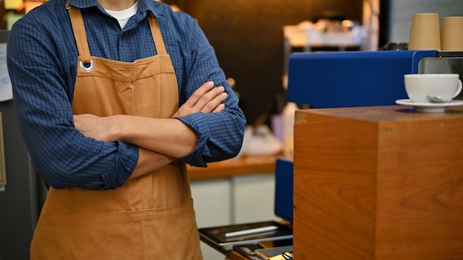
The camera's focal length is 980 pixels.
Estimate the true distance between the white coffee cup near [432, 86] and the brown paper cup near [424, 32]. Answer: 0.47 metres.
Please report the distance between the lens and the white coffee cup near [432, 86]. Answer: 2.08 metres.
Let me check the distance from the blue machine housing near [342, 91] to the spot at pixel [144, 124]. Answer: 0.57 metres.
Report the depth value at the brown paper cup near [424, 32]. Answer: 2.51 metres.
distance from camera to the blue machine housing? Answer: 2.64 metres.
If I drew a straight line from the spot at pixel [452, 38] to the spot at pixel [4, 119], how long would it be? Answer: 1.32 metres.
Between the spot at pixel [4, 119] and the spot at pixel [148, 185], what's closest to the camera? Answer: The spot at pixel [148, 185].
Please report the distance between the lens and the spot at pixel [144, 124]. Answer: 2.40 metres.
